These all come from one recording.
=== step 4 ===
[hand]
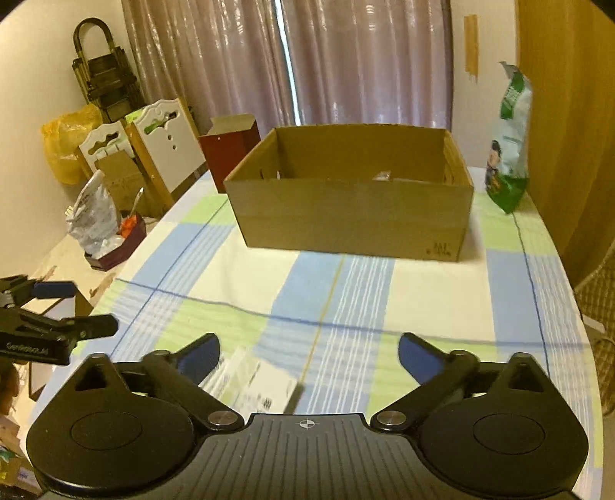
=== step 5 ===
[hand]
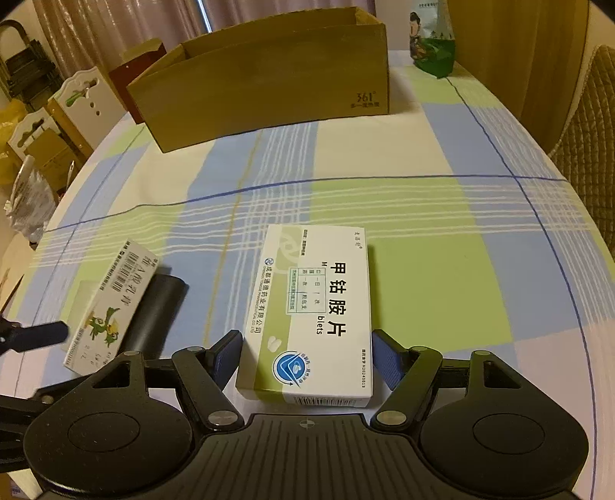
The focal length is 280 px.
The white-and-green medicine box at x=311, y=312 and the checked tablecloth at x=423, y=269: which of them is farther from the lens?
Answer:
the checked tablecloth
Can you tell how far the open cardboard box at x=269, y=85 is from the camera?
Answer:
roughly 297 mm
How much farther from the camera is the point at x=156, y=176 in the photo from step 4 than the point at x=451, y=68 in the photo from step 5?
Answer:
661 mm
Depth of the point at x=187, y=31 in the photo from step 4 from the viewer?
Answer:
roughly 1097 mm
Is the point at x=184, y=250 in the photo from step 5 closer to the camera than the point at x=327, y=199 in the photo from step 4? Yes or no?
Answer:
yes
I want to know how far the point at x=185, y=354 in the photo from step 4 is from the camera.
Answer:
roughly 89 mm
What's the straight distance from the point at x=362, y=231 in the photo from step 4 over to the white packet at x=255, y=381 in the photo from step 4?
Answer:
roughly 237 mm
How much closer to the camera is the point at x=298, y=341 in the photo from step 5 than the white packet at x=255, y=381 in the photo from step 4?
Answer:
127 mm
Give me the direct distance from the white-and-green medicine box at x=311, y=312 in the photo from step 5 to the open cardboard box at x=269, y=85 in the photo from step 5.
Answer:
roughly 290 mm
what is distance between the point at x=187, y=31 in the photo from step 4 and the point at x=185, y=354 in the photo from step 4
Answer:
roughly 1787 mm
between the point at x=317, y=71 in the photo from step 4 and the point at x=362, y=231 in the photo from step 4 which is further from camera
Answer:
the point at x=317, y=71 in the photo from step 4
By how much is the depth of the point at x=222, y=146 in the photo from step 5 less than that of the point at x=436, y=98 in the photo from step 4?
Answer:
762 mm
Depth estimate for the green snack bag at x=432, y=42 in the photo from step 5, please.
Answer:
roughly 337 mm
